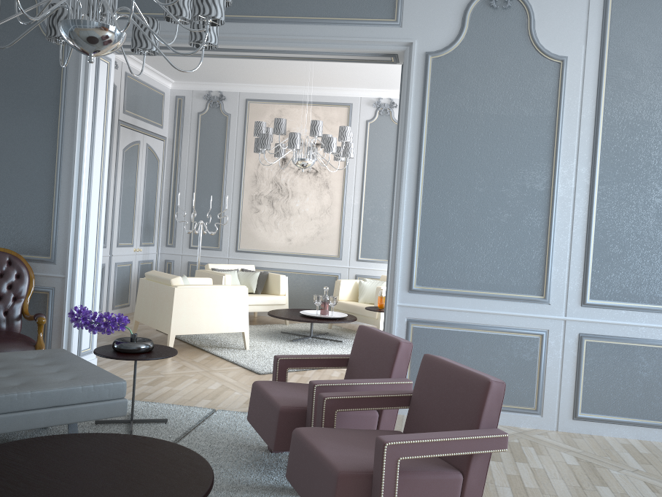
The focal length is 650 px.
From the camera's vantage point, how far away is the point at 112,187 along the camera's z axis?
669 cm

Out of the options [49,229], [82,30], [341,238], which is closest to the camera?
[82,30]

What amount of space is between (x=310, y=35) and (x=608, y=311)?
2.42 m

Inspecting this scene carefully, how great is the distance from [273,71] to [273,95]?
74 cm

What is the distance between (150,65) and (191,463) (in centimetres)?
576

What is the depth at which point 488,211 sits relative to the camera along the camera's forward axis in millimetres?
3808

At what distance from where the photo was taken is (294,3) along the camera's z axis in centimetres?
396

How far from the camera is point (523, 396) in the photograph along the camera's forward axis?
380 centimetres

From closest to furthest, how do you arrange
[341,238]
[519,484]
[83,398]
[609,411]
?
1. [83,398]
2. [519,484]
3. [609,411]
4. [341,238]

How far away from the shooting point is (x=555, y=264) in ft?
12.3

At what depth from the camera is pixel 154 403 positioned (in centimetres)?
376

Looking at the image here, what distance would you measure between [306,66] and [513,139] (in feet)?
11.1

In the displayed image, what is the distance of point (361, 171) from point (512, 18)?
3.90m

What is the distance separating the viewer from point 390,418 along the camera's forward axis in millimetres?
2780

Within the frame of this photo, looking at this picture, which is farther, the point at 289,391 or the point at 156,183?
the point at 156,183

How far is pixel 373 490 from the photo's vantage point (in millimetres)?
1962

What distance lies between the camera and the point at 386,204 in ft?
24.7

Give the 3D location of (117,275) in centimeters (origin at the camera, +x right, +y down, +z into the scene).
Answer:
(-228, 29, 694)

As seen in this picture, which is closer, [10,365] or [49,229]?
[10,365]

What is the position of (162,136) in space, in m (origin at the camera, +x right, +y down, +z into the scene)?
(-2.02, -1.35, 7.81)

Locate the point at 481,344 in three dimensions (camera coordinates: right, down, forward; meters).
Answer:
(0.89, 0.57, 3.83)

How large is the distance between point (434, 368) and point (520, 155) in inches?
72.2
